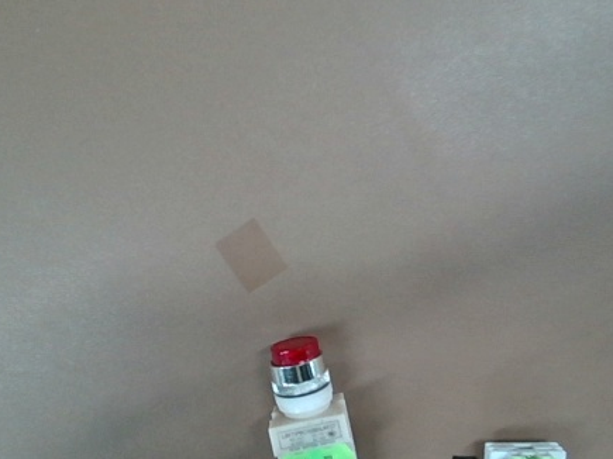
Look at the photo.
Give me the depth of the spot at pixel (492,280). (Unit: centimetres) ~26.7 centimetres
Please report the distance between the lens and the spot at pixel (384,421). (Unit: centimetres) ~27.2 centimetres
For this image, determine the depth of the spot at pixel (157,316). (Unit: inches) ~10.7 inches
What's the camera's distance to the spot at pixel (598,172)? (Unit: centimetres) ~26.2 centimetres
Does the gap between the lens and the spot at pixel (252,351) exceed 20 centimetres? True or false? true
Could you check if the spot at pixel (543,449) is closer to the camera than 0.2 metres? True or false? false
